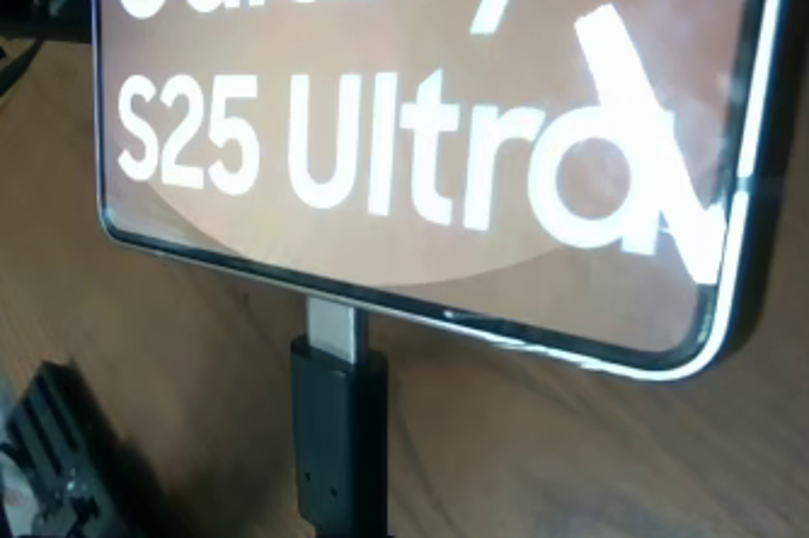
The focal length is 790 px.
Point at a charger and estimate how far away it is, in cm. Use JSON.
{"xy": [340, 442], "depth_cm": 9.0}
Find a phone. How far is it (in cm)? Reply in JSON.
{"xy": [429, 105], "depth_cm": 7.1}
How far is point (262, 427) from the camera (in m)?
0.426
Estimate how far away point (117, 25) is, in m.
0.092
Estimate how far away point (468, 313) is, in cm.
7.3
